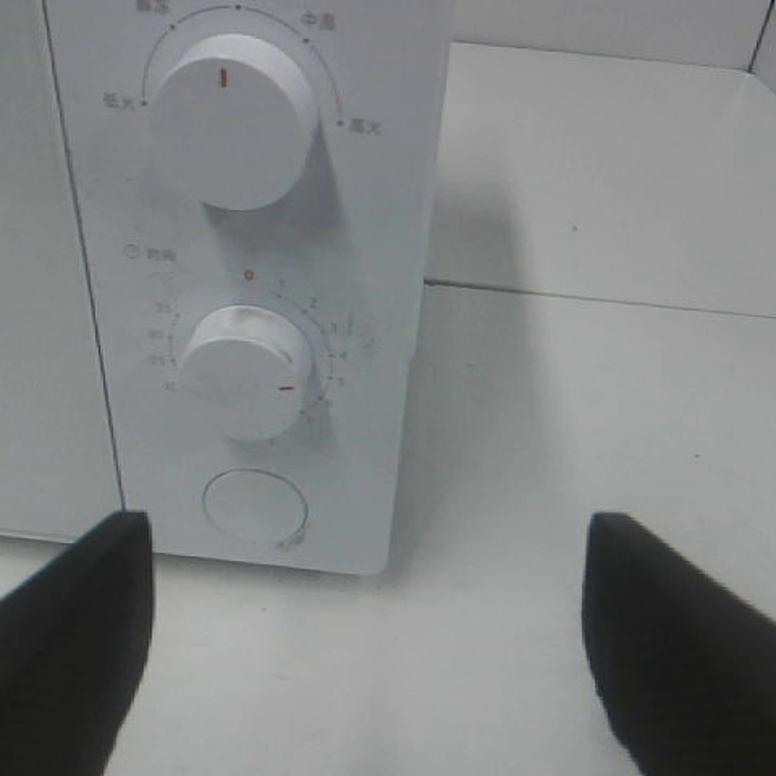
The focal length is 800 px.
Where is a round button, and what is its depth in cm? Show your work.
Location: (254, 506)
Edges: (204, 496), (306, 517)
Apparent size = sqrt((306 - 204)^2 + (517 - 496)^2) = 104 px
Actual size: about 3.6 cm
Distance from the camera = focal length * actual size / apparent size = 800 * 3.6 / 104 = 27.7 cm
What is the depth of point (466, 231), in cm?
58.1
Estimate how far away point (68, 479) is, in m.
0.282
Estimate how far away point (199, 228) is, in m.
0.222
